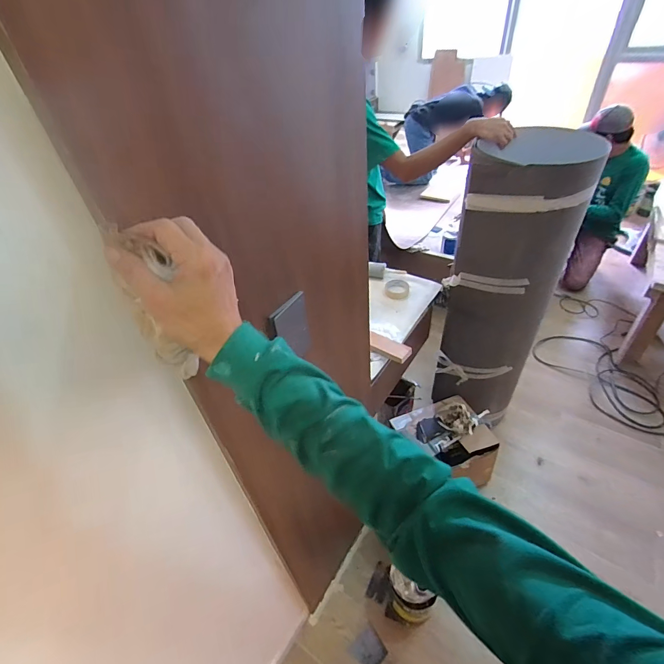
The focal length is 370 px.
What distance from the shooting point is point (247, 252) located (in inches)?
17.95

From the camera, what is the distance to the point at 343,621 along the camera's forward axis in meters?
1.246

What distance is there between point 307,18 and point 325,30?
0.035 metres

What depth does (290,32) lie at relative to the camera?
410mm

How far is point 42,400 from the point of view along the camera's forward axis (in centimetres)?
34.1

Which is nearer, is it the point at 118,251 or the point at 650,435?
the point at 118,251

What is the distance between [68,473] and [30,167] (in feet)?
0.969

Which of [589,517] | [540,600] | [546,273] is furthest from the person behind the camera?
[589,517]

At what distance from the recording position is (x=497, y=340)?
4.624 feet

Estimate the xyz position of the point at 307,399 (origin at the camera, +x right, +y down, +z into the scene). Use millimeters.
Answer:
(-22, 60, 328)

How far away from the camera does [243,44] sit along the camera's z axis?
36.8cm

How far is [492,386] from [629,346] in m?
0.893

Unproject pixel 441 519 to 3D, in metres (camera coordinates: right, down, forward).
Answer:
(0.088, 0.150, 0.294)

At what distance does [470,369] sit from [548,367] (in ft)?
2.387

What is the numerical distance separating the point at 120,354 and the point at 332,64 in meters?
0.443

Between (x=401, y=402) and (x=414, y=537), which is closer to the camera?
(x=414, y=537)

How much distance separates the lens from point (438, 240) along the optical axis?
2.232m

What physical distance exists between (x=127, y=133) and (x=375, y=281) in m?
1.005

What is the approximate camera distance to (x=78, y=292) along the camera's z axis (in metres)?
0.338

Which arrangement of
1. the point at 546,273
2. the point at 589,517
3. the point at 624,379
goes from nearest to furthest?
the point at 546,273 → the point at 589,517 → the point at 624,379

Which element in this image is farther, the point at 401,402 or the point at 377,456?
the point at 401,402

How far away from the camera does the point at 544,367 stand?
194.3cm

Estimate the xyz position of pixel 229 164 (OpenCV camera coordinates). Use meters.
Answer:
(-0.112, -0.182, 0.402)
